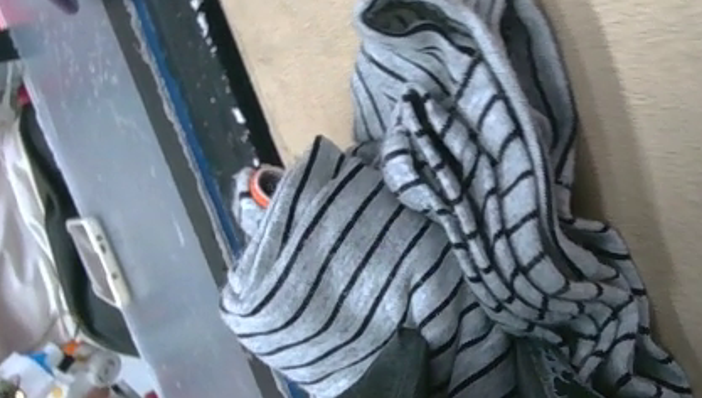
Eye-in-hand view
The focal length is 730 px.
Query: Give me the range from the camera to the spot at (283,236).
Result: roughly 14.5cm
Query: Say how far the spot at (319,307) is from the spot at (120,22).
Result: roughly 24.0cm
Query: Answer this for the image: the spot at (319,307) closer to the camera than the spot at (519,29)? Answer yes or no.
Result: no
Query: What is the depth value of the spot at (120,22)?
Result: roughly 34.1cm
Query: Distance of the spot at (453,360) from the lens?
Result: roughly 13.3cm
